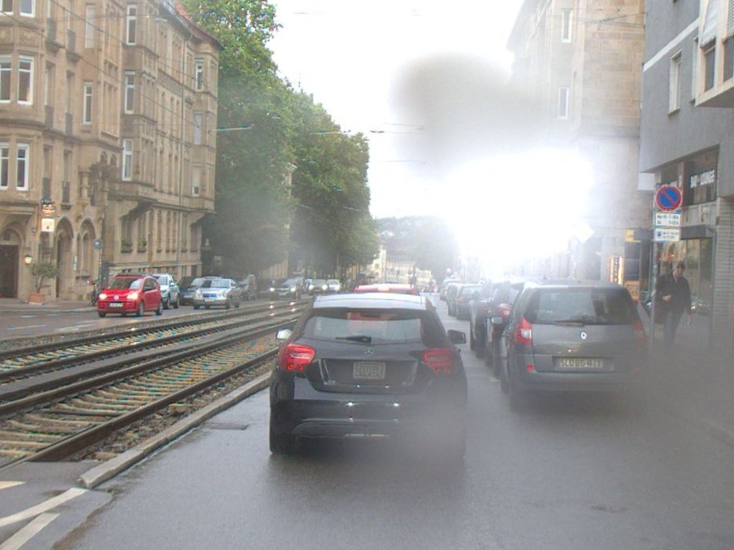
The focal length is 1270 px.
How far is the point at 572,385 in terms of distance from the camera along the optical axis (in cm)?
1535

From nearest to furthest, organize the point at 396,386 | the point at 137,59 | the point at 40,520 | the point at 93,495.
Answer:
the point at 40,520 < the point at 93,495 < the point at 396,386 < the point at 137,59

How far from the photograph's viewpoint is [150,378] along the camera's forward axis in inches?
810

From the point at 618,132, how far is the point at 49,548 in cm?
4641

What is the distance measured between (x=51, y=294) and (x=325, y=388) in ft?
159

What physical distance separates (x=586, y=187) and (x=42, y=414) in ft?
128

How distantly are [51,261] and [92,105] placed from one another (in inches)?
299

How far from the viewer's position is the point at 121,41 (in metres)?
64.4

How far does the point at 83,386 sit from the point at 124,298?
1178 inches

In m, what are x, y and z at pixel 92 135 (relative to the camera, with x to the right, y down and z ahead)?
(-13.15, -6.40, 60.63)

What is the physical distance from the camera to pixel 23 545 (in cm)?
729

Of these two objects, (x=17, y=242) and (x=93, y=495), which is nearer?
(x=93, y=495)

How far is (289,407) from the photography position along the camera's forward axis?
10.5m

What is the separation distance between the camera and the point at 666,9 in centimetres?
3369

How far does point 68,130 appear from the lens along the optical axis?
58.9m

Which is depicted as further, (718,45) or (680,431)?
(718,45)

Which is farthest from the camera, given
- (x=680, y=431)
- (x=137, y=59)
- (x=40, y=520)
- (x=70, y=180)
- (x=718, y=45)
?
(x=137, y=59)

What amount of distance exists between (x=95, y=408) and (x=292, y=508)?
799 cm

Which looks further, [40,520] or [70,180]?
[70,180]

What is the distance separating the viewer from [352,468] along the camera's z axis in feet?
34.7

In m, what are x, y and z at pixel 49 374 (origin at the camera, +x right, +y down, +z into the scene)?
(-5.25, 1.56, 20.82)

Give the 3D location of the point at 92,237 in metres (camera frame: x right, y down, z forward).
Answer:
(-13.98, -1.84, 64.26)

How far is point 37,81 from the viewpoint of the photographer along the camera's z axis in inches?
2085
